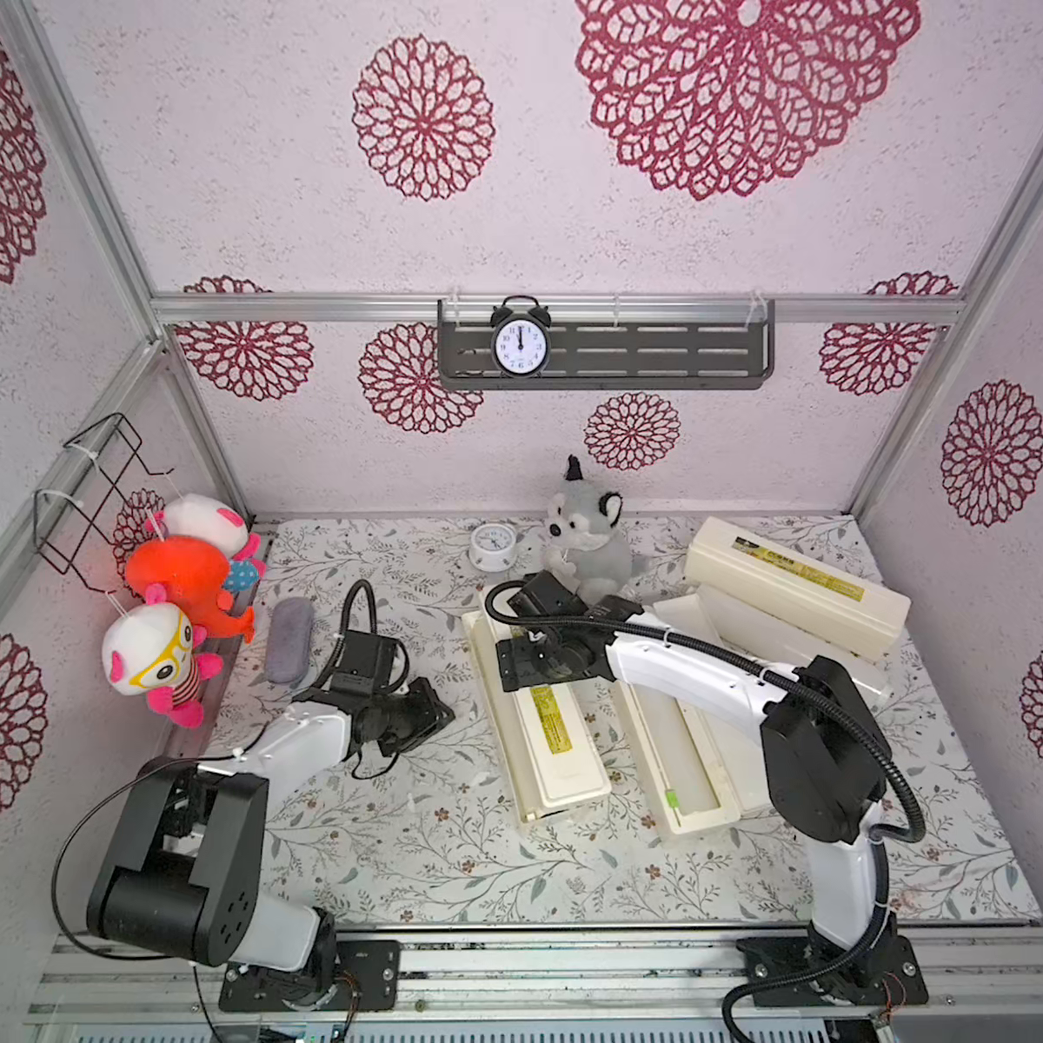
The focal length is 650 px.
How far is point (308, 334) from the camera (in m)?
0.994
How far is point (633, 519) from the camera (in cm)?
124.7
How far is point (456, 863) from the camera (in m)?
0.841
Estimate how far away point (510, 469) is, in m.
1.207
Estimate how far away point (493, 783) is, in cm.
91.5
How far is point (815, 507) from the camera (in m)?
1.278
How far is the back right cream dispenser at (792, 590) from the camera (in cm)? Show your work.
True size ≈ 11.7 cm
Edge pixels: (779, 624), (806, 557)
Size in pixels = sqrt((806 - 779)^2 + (624 - 557)^2) = 72 px
Distance = focal length * true size / size in pixels = 650 * 11.7 / 72 = 105.6 cm
